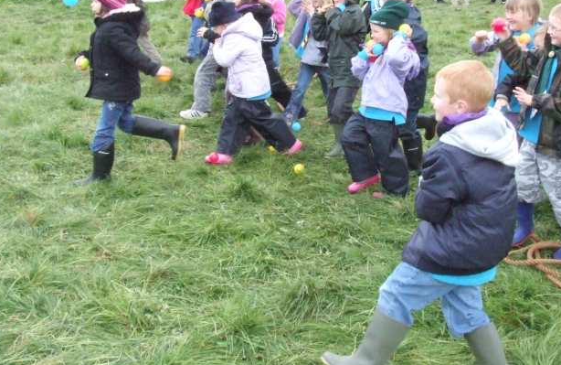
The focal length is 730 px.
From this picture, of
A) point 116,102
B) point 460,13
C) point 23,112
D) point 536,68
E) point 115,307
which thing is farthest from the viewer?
point 460,13

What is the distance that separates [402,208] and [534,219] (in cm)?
108

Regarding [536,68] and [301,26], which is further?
[301,26]

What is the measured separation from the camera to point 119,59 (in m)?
6.01

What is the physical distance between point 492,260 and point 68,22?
12470mm

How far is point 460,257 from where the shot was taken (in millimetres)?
3191

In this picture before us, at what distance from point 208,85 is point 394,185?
311 centimetres

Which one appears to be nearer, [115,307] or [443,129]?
[443,129]

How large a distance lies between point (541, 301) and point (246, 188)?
8.36ft

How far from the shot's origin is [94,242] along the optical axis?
5022mm

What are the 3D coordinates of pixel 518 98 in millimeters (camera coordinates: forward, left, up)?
(4634, -1547, 546)

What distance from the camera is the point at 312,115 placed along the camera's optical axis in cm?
843

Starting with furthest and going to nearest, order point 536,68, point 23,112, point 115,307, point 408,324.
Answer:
point 23,112, point 536,68, point 115,307, point 408,324

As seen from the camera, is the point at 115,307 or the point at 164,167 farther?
the point at 164,167

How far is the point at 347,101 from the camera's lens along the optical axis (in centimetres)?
668

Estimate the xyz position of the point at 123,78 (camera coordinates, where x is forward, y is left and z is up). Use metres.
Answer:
(6.04, 1.28, 0.85)

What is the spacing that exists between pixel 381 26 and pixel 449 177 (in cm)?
283

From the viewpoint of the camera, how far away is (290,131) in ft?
22.6

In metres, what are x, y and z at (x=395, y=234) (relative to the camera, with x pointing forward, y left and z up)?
(5.31, -0.84, -0.38)

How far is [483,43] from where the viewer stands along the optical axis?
5355 millimetres

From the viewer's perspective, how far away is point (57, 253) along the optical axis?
4858 mm

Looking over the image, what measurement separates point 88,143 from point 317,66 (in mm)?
2435

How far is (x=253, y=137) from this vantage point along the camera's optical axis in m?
7.35
